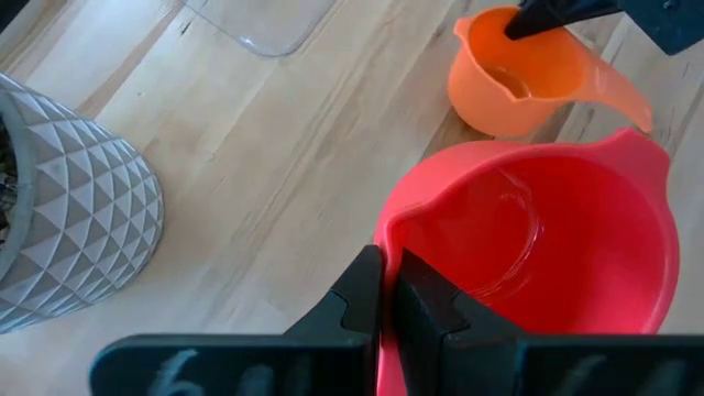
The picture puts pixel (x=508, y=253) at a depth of 14 cm.
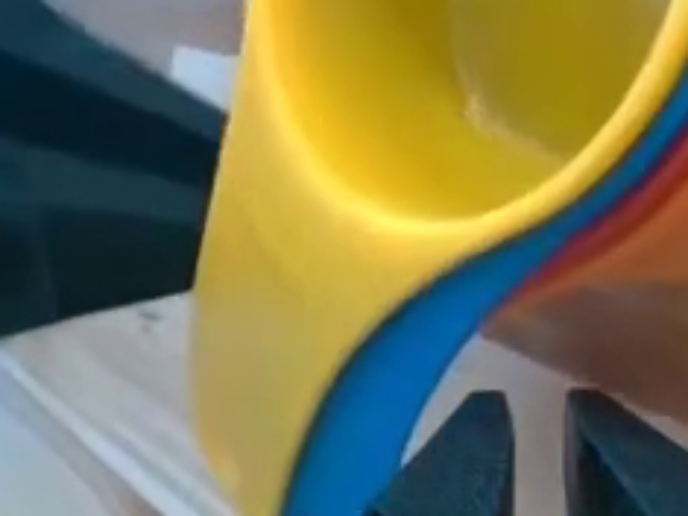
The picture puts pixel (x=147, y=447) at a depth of 29 cm.
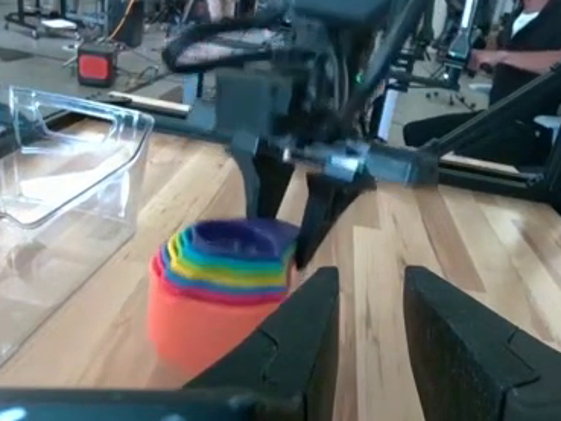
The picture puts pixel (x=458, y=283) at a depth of 47 cm.
